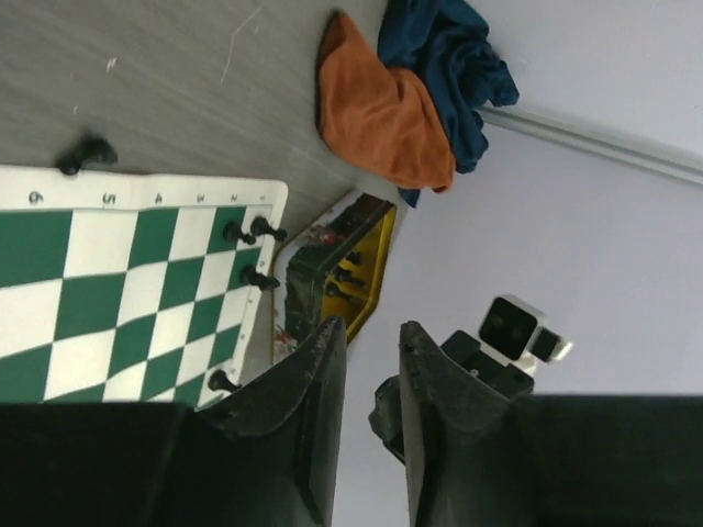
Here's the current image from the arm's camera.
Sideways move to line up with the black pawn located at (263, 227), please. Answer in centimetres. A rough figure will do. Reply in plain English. 9 cm to the left, approximately.
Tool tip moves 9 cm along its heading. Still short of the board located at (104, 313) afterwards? No
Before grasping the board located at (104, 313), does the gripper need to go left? Yes
